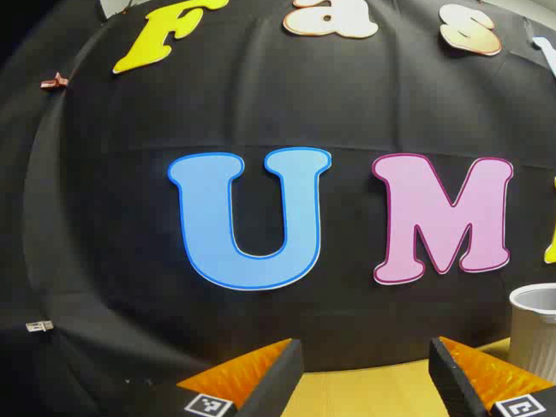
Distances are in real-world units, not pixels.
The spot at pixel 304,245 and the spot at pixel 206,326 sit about thirty-two centimetres from each other.
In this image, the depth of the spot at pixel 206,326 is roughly fifty-seven centimetres.
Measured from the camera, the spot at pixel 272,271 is fifty-two centimetres away.
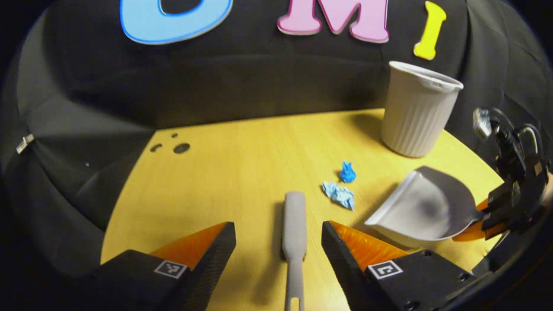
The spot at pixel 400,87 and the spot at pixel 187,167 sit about fifty-seven centimetres from each other.
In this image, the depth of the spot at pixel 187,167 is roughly forty-five centimetres.
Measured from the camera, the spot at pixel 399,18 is thirty-two centimetres away.
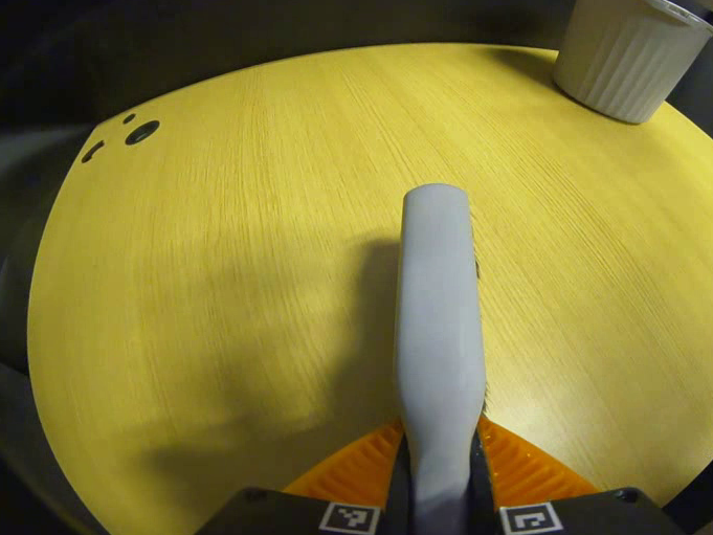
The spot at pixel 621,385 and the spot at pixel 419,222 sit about twenty centimetres from each other.
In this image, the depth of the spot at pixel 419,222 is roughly sixteen centimetres.
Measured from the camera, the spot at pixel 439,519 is nine centimetres away.
